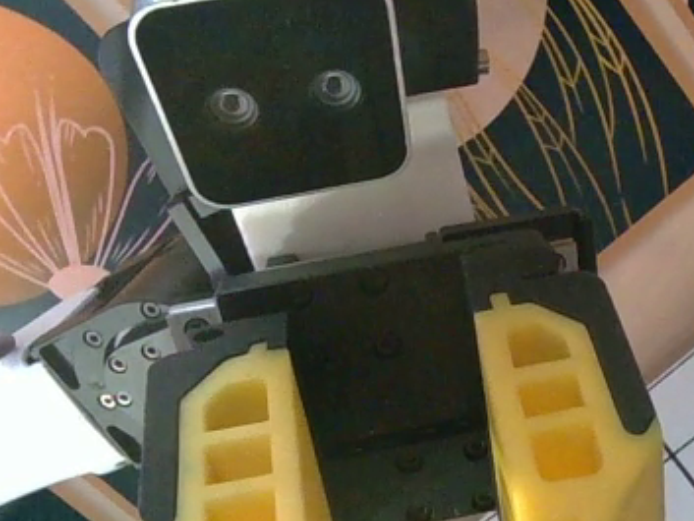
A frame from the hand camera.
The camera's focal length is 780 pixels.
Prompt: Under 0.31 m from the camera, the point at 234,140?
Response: Yes.

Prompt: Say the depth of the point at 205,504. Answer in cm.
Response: Approximately 12.3 cm.

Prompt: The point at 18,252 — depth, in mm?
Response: Approximately 729 mm.

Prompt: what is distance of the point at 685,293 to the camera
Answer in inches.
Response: Approximately 28.7 in.

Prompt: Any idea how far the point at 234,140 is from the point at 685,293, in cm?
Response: Approximately 68.4 cm.

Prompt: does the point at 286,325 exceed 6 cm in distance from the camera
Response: Yes.

